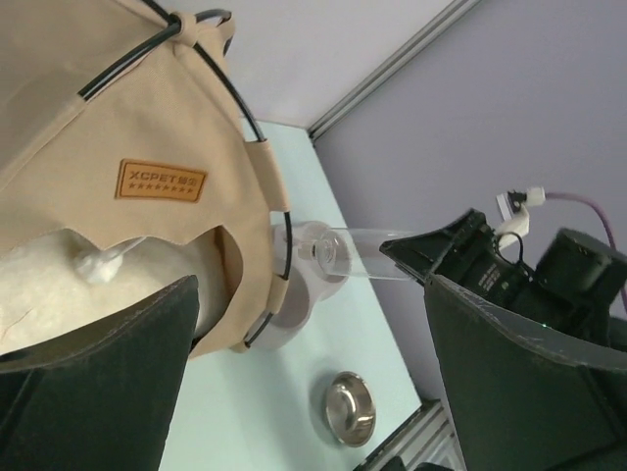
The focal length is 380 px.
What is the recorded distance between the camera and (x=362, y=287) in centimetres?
85.8

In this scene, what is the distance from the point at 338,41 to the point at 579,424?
2.563ft

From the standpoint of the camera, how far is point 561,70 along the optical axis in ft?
2.207

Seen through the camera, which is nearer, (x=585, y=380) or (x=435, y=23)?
(x=585, y=380)

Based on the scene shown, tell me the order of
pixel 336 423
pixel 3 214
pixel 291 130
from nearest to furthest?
pixel 3 214
pixel 336 423
pixel 291 130

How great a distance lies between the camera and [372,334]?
2.664ft

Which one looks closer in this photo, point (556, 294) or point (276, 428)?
point (556, 294)

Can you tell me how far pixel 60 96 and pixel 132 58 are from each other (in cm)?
4.8

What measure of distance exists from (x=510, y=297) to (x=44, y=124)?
43.0cm

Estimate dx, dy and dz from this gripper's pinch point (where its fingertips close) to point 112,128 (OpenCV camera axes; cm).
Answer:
(-13.0, -8.9, 9.6)

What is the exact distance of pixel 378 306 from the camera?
872 mm

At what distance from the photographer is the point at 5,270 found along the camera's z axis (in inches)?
12.73

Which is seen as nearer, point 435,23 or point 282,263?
point 282,263

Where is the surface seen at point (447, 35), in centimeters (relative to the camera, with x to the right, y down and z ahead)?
(27.2, -42.2, 79.1)

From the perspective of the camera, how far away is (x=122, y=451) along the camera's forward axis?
0.090 m

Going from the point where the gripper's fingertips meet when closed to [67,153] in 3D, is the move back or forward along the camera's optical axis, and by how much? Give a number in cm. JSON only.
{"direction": "forward", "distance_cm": 8.0}

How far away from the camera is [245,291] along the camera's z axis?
16.86 inches

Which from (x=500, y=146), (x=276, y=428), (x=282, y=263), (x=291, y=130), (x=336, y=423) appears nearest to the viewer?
(x=282, y=263)

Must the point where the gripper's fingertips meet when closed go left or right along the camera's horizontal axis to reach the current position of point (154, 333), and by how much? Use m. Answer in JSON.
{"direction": "left", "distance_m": 0.044}

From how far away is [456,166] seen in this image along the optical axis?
80.6cm

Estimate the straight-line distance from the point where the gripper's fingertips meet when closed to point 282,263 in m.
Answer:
0.293

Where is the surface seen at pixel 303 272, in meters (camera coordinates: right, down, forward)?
(-0.024, 0.059, 0.674)

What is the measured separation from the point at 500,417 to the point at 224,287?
433mm

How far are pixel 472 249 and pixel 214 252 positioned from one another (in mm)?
315

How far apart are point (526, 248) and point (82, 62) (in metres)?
0.757

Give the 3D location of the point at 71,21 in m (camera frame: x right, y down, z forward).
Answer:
(-0.151, -0.133, 0.232)

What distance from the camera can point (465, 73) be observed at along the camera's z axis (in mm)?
775
